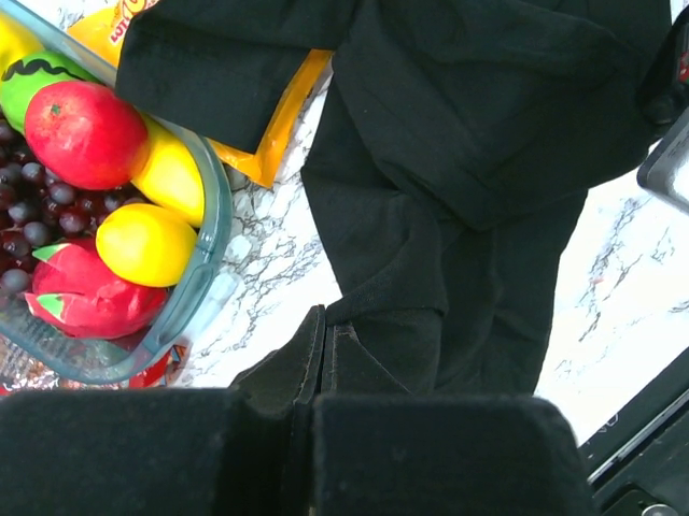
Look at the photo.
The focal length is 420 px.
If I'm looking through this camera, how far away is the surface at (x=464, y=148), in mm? 306 mm
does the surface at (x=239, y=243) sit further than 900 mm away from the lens no
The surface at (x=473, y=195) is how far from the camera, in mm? 315 mm
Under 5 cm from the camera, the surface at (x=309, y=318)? no
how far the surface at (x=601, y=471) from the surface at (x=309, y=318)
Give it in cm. 38.4 cm
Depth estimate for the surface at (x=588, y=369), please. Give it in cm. 36.2 cm
